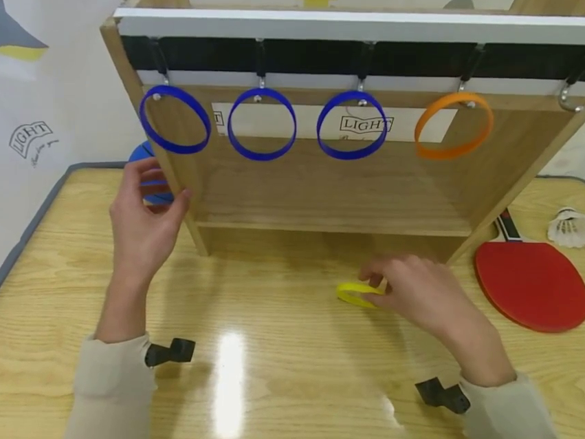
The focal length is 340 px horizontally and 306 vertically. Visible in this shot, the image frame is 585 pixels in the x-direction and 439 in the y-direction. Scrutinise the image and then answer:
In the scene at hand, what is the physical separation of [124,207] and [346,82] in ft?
0.822

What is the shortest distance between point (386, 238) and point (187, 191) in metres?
0.330

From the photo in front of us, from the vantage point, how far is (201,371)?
43.7 cm

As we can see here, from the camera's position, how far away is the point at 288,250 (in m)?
0.561

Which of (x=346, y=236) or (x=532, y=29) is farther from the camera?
(x=346, y=236)

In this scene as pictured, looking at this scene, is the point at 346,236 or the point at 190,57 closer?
the point at 190,57

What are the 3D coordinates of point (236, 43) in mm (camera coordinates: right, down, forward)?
(-42, -146, 259)

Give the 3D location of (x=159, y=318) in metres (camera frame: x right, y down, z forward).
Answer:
(-0.189, 0.156, 0.481)

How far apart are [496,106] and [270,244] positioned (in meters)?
0.371

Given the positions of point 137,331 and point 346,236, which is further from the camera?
point 346,236

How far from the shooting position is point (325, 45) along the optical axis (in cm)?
25.6

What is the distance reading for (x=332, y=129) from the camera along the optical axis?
2.005ft

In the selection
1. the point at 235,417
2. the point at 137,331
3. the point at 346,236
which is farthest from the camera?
the point at 346,236

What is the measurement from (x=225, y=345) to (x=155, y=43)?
38.8 cm

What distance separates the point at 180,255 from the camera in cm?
54.6

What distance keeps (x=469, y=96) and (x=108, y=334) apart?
0.396 m

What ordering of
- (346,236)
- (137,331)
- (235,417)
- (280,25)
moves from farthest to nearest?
(346,236)
(235,417)
(137,331)
(280,25)

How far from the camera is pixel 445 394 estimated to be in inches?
13.54

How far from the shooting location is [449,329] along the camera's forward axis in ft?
1.081

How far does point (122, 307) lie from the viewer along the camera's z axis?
13.15 inches

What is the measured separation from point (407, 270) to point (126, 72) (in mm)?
338

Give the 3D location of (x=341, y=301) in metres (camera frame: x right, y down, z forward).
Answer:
(0.071, 0.133, 0.503)

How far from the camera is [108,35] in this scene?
0.257 meters
